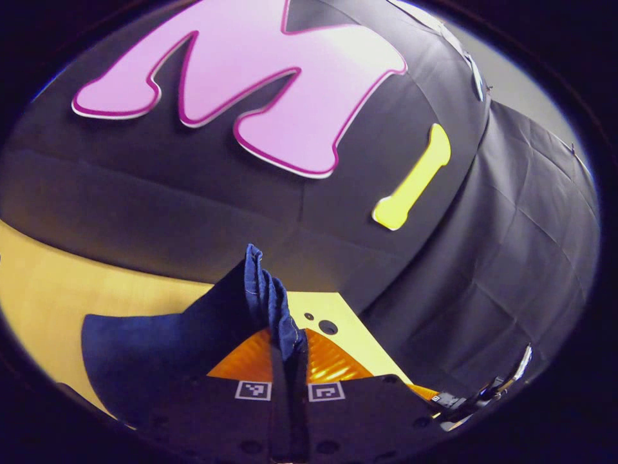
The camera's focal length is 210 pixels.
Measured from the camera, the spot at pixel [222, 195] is 8.8 inches away.
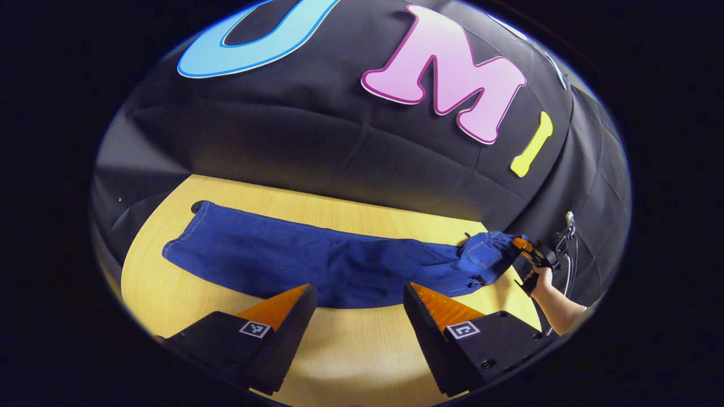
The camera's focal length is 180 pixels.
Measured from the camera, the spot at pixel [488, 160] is 14.7 inches away.
